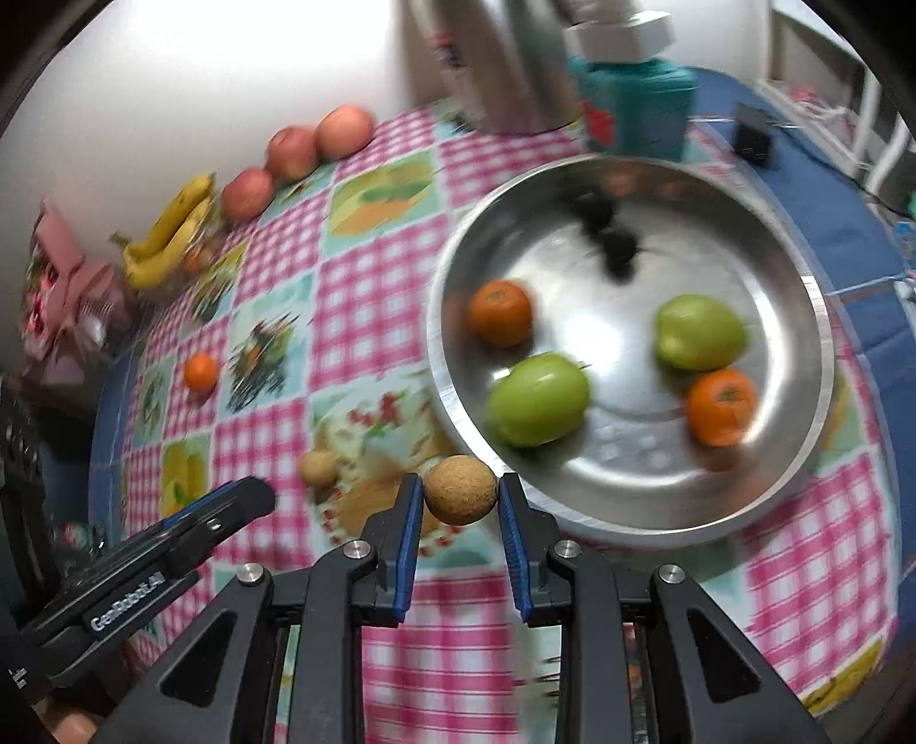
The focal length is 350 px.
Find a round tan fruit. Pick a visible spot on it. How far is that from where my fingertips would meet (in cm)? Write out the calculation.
Where the fingertips would meet: at (459, 490), depth ≈ 12.9 cm
Round tan fruit: at (460, 496), depth ≈ 11.2 cm
Ahead = object depth − fingertip depth = 11.2 − 12.9 = -1.7 cm
Right of the fingertips ≈ 0.0 cm
Down from the fingertips ≈ -0.3 cm
Total distance = √(ahead² + right² + down²) = √((-1.7)² + 0.0² + (-0.3)²) = 1.7 cm
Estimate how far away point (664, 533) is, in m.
0.11
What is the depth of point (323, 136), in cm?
31.3
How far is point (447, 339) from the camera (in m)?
0.18
